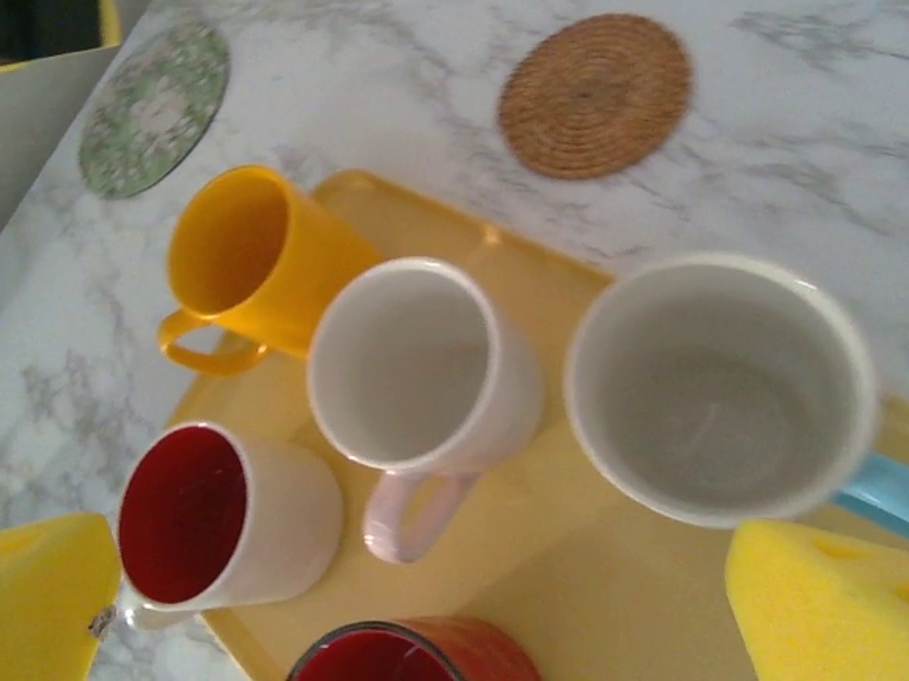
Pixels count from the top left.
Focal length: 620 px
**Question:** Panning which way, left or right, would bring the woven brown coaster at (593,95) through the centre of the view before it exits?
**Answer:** right

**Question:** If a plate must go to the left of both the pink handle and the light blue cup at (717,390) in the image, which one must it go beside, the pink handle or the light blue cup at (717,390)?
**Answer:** the pink handle

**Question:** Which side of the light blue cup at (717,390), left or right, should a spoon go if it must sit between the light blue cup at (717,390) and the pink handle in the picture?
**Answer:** left

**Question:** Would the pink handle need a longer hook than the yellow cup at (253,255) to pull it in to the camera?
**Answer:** no

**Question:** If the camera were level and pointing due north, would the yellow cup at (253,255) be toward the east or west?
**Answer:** west

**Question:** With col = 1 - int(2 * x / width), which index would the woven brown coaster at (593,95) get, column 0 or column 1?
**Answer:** column 0

